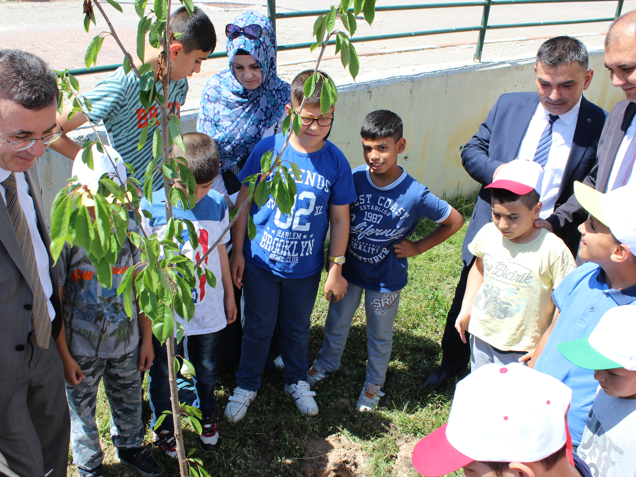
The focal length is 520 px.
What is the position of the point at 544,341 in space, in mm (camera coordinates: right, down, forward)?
(1008, 460, 2281)

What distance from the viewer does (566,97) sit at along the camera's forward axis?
106 inches

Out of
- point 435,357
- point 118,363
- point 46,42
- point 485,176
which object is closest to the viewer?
point 118,363

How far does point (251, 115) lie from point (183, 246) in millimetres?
1303

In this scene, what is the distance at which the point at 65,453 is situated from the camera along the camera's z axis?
7.20 ft

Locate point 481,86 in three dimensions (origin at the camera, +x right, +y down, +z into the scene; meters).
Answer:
(1.70, -1.58, 5.35)

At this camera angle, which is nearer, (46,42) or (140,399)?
(140,399)

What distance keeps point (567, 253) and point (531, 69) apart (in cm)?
396

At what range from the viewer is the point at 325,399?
3.06 meters

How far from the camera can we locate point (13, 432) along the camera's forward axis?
1860 mm

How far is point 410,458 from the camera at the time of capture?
106 inches

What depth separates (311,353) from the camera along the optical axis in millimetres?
3423

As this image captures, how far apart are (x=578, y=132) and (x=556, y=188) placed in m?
0.32

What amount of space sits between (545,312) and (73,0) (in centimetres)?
1227

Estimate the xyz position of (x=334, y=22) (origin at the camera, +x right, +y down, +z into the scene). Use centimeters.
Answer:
(4, -54, 130)

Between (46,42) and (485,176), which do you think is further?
(46,42)

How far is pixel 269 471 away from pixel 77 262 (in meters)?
1.38

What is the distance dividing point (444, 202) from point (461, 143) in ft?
9.74

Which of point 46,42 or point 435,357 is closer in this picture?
point 435,357

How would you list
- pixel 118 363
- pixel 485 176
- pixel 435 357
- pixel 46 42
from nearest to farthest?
pixel 118 363, pixel 485 176, pixel 435 357, pixel 46 42

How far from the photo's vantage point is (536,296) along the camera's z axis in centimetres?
240

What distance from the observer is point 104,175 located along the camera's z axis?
4.06 ft

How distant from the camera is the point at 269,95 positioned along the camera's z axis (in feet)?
9.85
